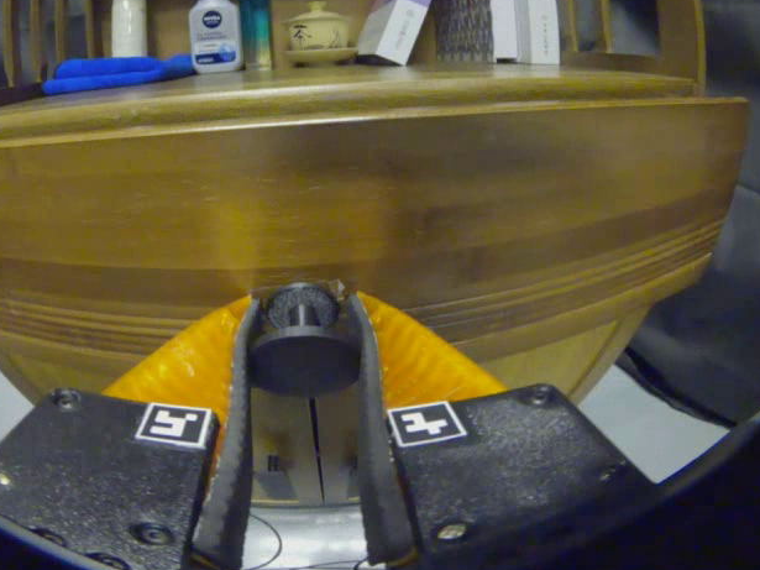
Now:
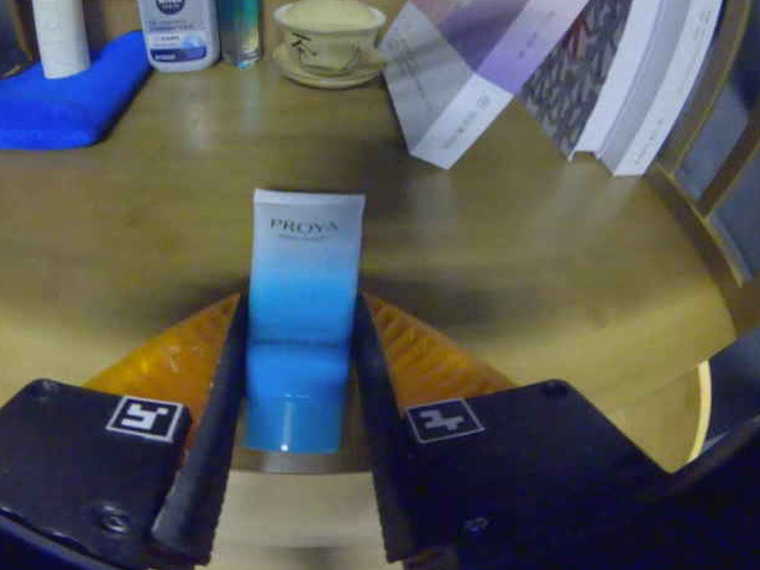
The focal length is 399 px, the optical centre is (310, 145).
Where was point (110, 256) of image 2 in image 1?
[182, 82]
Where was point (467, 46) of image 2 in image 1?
out of view
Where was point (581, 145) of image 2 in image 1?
[498, 51]
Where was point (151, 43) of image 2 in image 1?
[196, 50]
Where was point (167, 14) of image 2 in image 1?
[209, 28]
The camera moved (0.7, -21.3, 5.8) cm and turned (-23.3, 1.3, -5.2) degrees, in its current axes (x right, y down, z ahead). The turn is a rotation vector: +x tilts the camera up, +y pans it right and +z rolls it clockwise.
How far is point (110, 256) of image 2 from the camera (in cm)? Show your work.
Match in image 1: (182, 82)
Lens distortion: too large to triangulate
Estimated depth ≈ 15.8 cm
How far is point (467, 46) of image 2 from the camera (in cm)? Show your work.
Match in image 1: out of view, so can't triangulate
Estimated depth ≈ 19.8 cm
